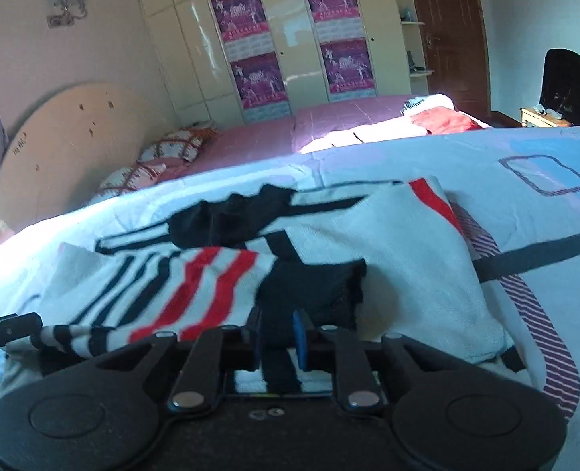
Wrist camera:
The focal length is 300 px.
deeper of the pale quilt at (524, 213) and the surface at (96, 194): The surface at (96, 194).
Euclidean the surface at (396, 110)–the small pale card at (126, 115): Can't see any small pale card.
the surface at (305, 22) range from camera: 1.89 meters.
